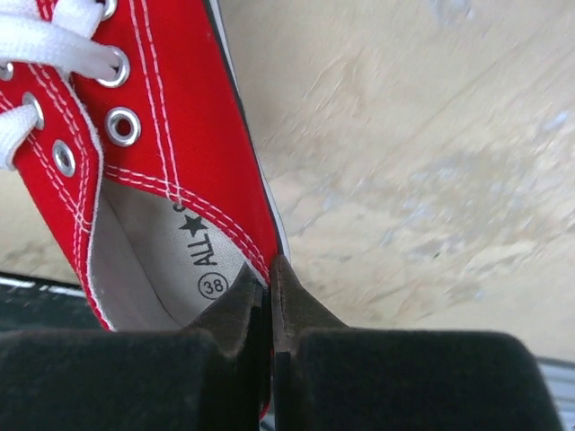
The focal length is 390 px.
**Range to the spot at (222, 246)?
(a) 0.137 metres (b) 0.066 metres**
(a)

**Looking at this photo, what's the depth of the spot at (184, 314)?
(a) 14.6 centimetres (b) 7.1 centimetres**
(a)

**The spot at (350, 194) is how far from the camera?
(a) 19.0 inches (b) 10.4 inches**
(b)

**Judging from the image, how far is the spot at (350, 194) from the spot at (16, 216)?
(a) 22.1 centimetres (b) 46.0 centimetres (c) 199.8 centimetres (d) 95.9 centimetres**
(a)

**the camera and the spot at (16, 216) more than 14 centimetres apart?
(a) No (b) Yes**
(b)

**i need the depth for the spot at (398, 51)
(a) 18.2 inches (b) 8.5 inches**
(b)

